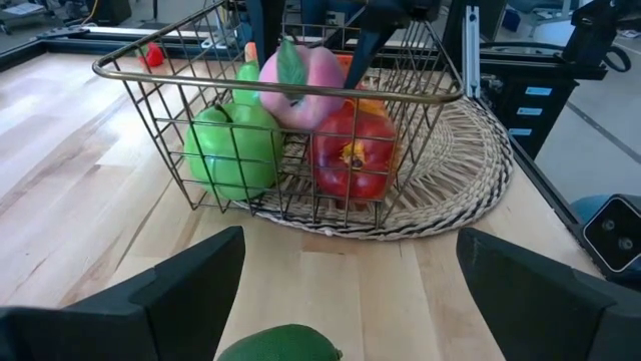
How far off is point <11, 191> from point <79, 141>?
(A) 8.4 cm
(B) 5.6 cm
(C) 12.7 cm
A
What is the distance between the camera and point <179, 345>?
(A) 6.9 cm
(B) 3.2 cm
A
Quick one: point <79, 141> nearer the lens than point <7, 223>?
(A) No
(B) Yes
A
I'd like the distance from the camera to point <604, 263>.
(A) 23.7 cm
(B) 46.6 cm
A
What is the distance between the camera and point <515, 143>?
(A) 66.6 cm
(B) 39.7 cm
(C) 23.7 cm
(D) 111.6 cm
B
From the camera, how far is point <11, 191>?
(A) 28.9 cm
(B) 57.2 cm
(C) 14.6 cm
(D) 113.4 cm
A
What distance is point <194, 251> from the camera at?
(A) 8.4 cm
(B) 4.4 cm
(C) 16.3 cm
A
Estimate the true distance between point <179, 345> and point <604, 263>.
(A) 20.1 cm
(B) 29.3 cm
B
